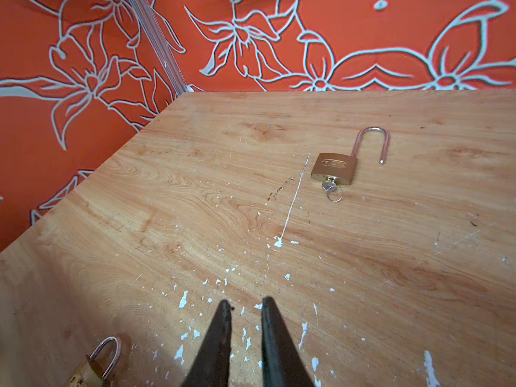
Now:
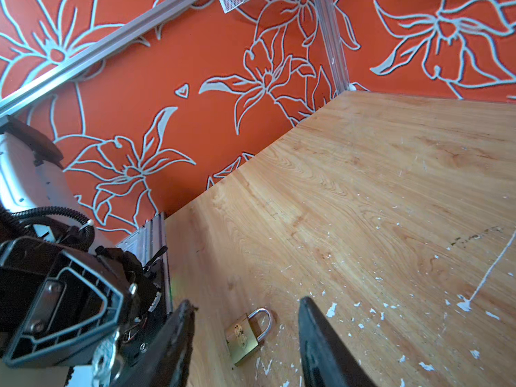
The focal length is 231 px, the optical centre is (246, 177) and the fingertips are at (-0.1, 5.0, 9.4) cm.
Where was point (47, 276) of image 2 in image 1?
out of view
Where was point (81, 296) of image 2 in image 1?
out of view
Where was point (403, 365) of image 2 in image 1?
[243, 315]
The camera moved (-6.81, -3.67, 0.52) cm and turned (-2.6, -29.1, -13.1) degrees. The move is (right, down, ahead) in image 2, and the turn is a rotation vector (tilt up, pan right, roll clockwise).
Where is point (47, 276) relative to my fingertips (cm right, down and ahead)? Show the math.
In image 1: out of view, so can't triangulate
Depth ≈ 16.0 cm
Right of the camera ≈ -13.8 cm
Down from the camera ≈ 6.4 cm
From the fingertips = (right, down, depth) - fingertips = (-13.8, 6.4, 16.0) - (-0.1, 5.0, 9.4) = (-13.7, 1.4, 6.6) cm
If I closed now, would that point be between the fingertips? no
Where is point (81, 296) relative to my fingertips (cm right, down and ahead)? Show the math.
In image 1: out of view, so can't triangulate
Depth ≈ 16.6 cm
Right of the camera ≈ -11.9 cm
Down from the camera ≈ 8.0 cm
From the fingertips = (right, down, depth) - fingertips = (-11.9, 8.0, 16.6) - (-0.1, 5.0, 9.4) = (-11.8, 3.0, 7.2) cm
If I closed now, would that point be between the fingertips? no
